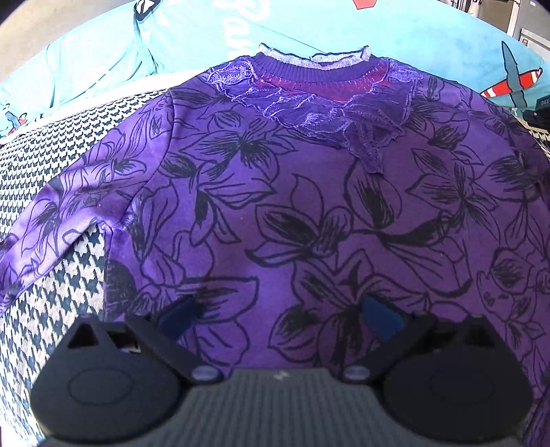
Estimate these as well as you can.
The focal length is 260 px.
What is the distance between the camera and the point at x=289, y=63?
0.263 m
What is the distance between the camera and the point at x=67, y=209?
0.174 m
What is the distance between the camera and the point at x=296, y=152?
0.209 m
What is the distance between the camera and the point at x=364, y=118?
0.231 m
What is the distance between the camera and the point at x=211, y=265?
0.160 m
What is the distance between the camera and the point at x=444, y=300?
0.141 m
